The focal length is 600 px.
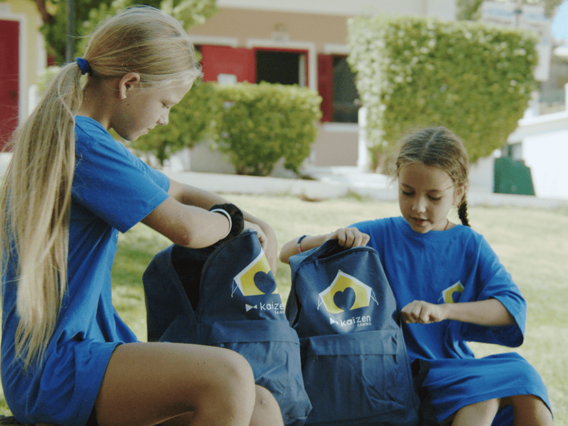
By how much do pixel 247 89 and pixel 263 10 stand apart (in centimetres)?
366

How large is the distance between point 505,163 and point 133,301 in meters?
11.9

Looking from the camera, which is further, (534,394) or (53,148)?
(534,394)

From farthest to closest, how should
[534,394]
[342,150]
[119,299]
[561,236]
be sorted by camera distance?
[342,150] > [561,236] > [119,299] > [534,394]

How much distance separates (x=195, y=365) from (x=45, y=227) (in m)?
0.52

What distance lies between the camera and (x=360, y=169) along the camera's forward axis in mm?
11114

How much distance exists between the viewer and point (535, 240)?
7.97m

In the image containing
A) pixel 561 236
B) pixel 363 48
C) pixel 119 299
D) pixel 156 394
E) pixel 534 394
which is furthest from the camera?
pixel 363 48

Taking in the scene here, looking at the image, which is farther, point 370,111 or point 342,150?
point 342,150

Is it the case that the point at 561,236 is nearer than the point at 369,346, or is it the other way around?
the point at 369,346

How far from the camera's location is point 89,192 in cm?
158

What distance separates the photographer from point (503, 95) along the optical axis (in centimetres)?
1060

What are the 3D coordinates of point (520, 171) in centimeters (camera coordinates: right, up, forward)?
(572, 100, 1443)

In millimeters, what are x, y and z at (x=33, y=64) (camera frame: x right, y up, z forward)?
(-4341, 2570, 10559)

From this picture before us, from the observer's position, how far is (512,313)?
2098 millimetres

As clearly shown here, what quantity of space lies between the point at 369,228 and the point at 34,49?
982 cm

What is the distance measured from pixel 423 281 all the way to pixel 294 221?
468 cm

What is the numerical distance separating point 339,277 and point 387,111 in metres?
8.36

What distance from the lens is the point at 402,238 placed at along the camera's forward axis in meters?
2.34

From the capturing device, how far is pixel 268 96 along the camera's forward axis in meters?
9.06

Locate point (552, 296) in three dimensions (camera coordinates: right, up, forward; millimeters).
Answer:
(2606, -807, 5783)

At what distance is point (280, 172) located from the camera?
389 inches

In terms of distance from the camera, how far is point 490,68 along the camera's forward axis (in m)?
10.4
